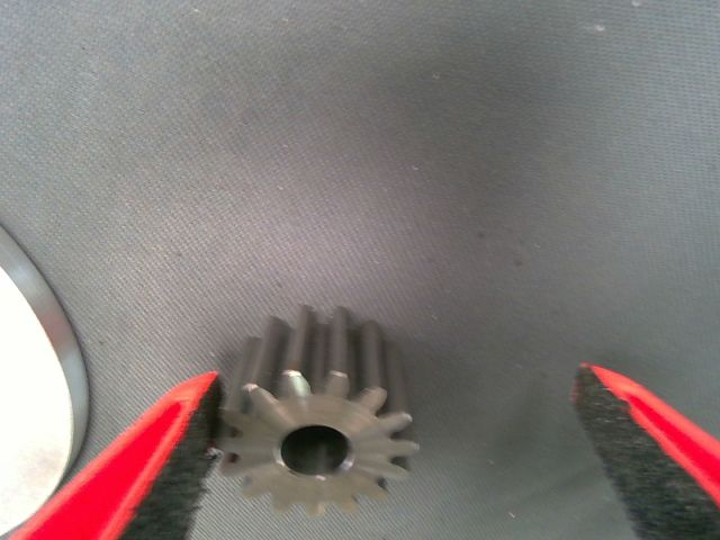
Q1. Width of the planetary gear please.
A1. 34mm

